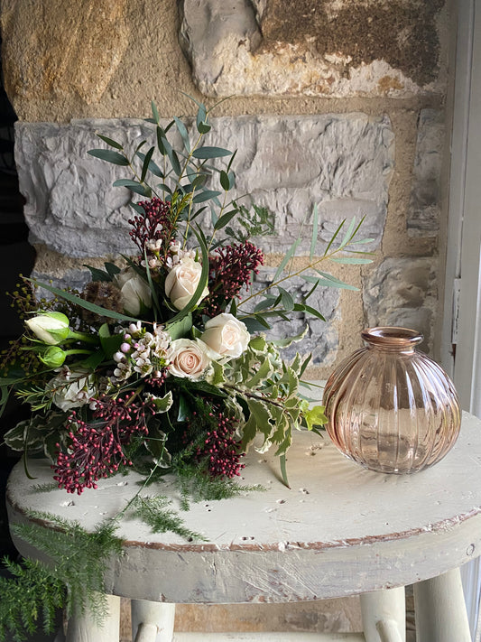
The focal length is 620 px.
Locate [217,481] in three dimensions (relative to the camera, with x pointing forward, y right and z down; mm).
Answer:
(650, -24, 168)

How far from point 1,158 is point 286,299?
0.59 m

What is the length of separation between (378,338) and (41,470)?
1.29ft

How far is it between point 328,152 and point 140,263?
0.41 m

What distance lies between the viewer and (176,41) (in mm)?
975

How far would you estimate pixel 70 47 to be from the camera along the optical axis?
3.17 feet

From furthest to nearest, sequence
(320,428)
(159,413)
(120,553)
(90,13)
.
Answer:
(90,13) > (320,428) > (159,413) > (120,553)

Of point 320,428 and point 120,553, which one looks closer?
point 120,553

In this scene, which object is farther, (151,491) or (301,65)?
(301,65)

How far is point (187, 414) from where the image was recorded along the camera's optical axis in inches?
26.4

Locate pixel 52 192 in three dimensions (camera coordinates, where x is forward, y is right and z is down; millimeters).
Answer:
(1008, -303, -207)

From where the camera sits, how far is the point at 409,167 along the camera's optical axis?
1.02 m

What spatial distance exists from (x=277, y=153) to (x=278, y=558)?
664mm

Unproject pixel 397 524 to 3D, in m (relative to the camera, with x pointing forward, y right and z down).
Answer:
(0.57, 0.14, 0.18)

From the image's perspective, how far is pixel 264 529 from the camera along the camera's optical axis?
1.85ft

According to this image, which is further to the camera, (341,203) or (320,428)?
(341,203)

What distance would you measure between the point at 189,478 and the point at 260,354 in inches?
6.1

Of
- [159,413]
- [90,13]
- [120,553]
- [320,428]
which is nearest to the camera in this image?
[120,553]

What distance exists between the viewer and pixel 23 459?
65 cm

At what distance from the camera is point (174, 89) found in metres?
0.99

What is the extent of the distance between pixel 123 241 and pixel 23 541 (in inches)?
22.0

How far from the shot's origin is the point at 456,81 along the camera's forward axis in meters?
0.97

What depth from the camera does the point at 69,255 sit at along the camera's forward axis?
3.42 ft
